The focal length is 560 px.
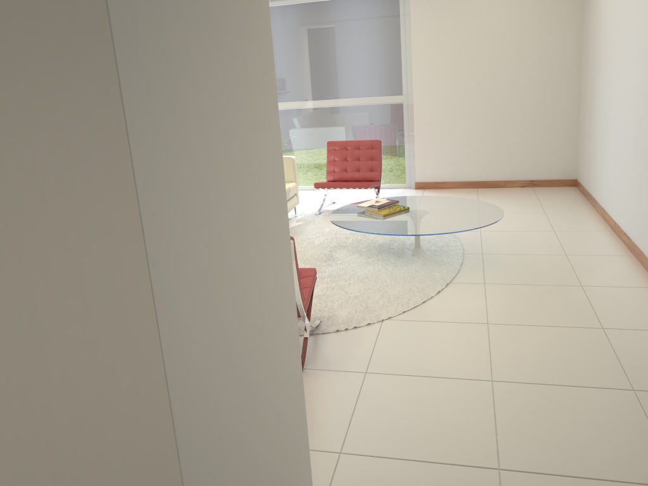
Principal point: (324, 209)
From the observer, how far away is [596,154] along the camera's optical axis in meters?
6.12

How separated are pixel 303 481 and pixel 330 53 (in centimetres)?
644

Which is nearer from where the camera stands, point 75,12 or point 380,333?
point 75,12

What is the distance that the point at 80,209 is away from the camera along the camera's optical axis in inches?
40.4

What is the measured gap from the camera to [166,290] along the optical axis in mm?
1083

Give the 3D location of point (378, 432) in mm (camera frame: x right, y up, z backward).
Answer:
(261, -1075, -2705)

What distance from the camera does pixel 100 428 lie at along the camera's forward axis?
115 cm

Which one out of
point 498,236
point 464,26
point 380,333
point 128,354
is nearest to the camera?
point 128,354

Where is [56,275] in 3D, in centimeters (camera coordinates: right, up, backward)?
(-52, -13, -108)

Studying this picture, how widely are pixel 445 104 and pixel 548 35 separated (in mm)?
1465

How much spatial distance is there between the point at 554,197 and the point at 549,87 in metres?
1.41

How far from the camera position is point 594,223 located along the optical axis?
18.5 feet

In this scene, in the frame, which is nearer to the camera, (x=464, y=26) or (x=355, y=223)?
(x=355, y=223)

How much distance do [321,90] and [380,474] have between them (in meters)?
6.04

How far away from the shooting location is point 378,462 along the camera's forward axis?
2.50 metres

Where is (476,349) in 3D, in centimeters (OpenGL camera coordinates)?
(93, -85, -340)

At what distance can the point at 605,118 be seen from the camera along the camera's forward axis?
5.68 metres

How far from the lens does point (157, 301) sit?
1.05m

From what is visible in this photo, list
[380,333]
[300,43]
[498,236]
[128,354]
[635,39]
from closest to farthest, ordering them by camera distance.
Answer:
[128,354]
[380,333]
[635,39]
[498,236]
[300,43]

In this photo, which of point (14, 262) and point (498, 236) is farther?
point (498, 236)

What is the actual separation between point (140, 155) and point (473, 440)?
223cm

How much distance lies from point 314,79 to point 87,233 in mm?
6976

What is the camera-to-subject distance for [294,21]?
762cm
